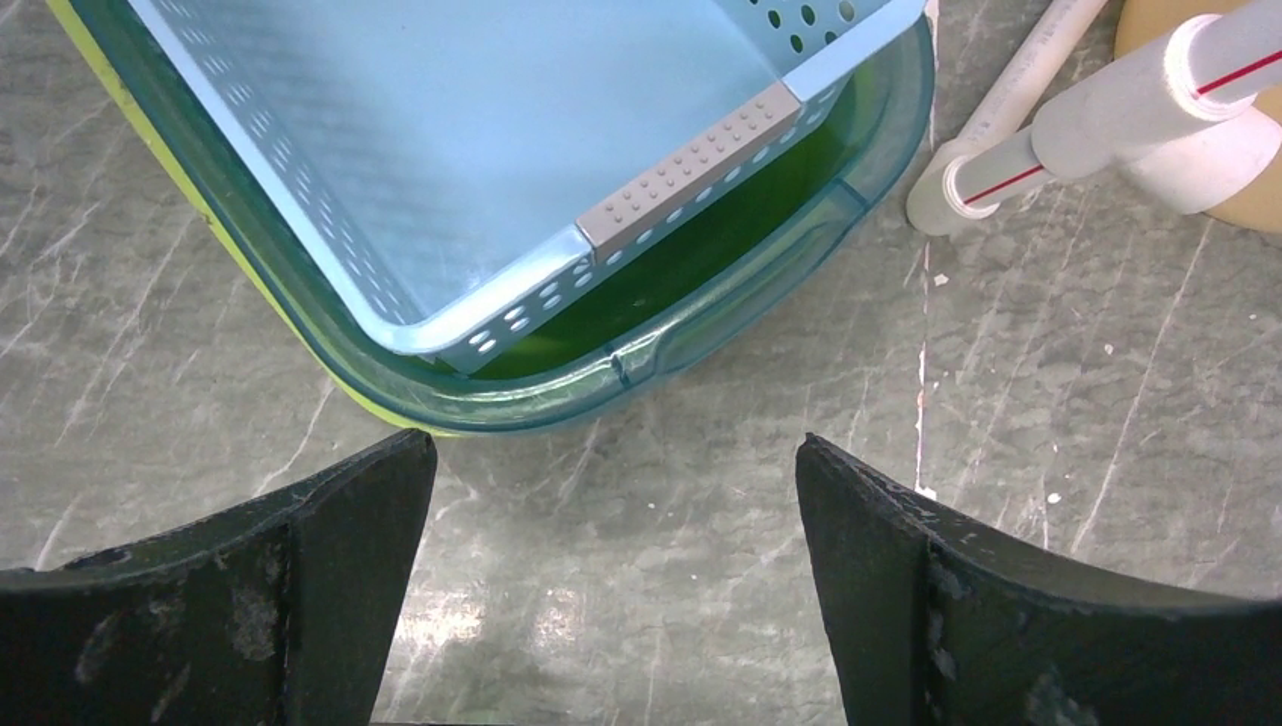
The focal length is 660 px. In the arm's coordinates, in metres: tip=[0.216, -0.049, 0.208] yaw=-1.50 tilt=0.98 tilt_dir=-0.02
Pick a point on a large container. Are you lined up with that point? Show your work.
Large container: pixel (526, 401)
Where the gripper would land, going straight down: (581, 431)
Offset right in the picture ≈ -0.022 m
Offset up in the picture ≈ 0.011 m
Picture right, in the arm's axes = (cos(yaw), sin(yaw)) = (cos(-1.50), sin(-1.50)) = (0.071, -0.997)
Picture up, in the arm's axes = (-sin(yaw), cos(yaw)) = (0.997, 0.071)
Move = offset right × picture right + offset up × picture up = -0.022 × (0.071, -0.997) + 0.011 × (0.997, 0.071) = (0.009, 0.023) m
Target = tip + move = (0.216, -0.049) + (0.009, 0.023) = (0.225, -0.026) m
Length of the move = √(0.009² + 0.023²) = 0.025 m
Lined up (within 0.02 m)? 0.025 ≥ 0.02, so no
